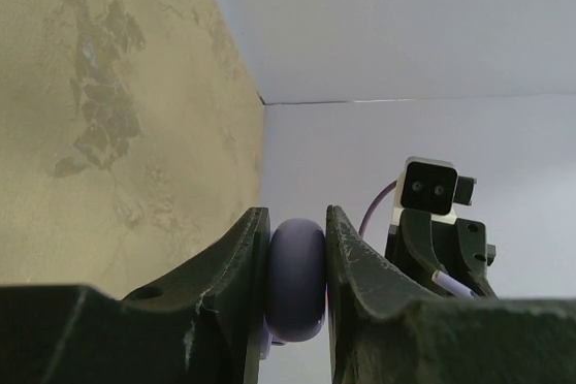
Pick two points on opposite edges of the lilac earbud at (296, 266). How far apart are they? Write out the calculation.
Real size: about 3.8 cm
Opposite edges: (293, 341), (298, 218)
Size in pixels = sqrt((298 - 293)^2 + (341 - 218)^2) = 123 px
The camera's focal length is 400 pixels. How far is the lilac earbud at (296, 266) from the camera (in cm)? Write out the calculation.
Distance from the camera = focal length * real size / size in pixels = 400 * 3.8 / 123 = 12.4 cm
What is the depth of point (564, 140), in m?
0.879
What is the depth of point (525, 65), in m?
0.810
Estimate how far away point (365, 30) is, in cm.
70.8
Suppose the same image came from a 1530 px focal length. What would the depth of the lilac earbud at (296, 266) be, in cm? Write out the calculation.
Distance from the camera = focal length * real size / size in pixels = 1530 * 3.8 / 123 = 47.3 cm
